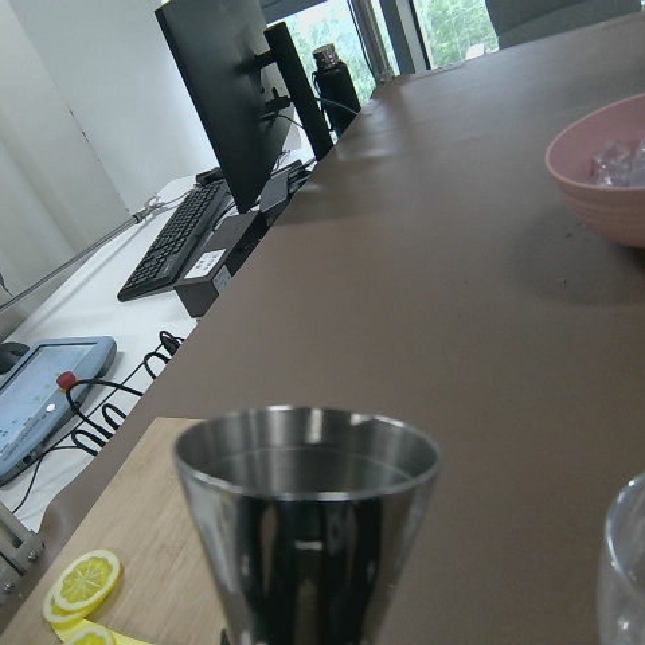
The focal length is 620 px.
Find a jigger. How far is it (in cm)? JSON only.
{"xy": [303, 523], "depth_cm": 16.9}
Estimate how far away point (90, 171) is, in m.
2.353
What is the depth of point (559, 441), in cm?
45.4
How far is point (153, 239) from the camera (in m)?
1.457
